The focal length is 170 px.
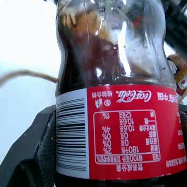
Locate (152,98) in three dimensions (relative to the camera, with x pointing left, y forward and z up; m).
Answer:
(-0.023, 0.064, -0.002)

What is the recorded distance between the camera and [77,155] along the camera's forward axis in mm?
64

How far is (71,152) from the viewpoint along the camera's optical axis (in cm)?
6.6

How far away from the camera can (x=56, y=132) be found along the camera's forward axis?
0.253 feet

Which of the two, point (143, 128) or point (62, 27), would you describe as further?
point (62, 27)

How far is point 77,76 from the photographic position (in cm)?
7.1

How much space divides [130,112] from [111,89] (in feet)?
0.036

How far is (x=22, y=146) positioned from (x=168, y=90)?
62mm

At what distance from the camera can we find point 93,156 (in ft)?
0.200

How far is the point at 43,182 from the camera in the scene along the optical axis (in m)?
0.064

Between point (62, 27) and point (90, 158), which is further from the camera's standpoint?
point (62, 27)

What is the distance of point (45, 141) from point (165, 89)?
5.2cm

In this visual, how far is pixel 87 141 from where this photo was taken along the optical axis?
2.46 inches

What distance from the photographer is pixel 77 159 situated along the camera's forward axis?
64 millimetres

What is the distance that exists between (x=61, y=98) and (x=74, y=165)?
27 millimetres

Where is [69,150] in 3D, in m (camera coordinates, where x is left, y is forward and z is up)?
(0.009, 0.067, -0.022)

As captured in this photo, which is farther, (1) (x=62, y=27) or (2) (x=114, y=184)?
(1) (x=62, y=27)
